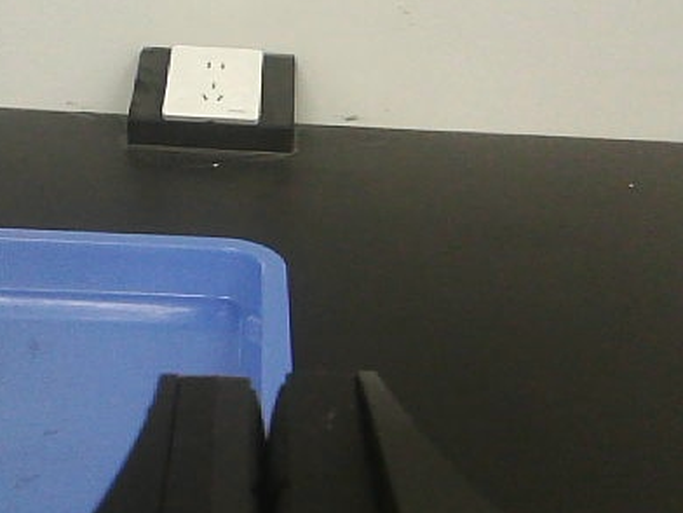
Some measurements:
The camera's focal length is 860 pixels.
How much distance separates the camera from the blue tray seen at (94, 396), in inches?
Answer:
Somewhere near 16.9in.
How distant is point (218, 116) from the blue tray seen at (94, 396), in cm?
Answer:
They're about 37.4cm apart.
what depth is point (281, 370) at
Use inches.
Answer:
It's 16.6in away.
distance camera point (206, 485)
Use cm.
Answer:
About 9.1cm.
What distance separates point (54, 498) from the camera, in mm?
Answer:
It's about 368mm away.
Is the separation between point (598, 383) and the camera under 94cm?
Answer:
yes
